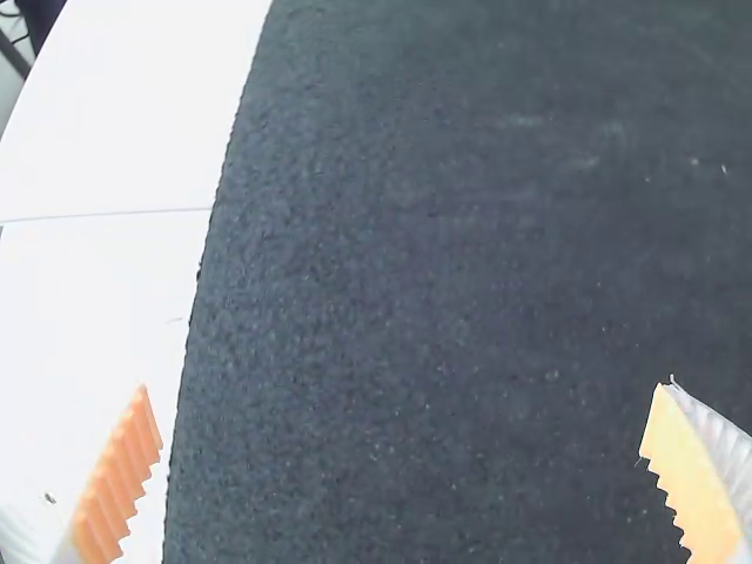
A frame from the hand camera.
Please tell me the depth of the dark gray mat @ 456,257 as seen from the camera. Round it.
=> 34 centimeters
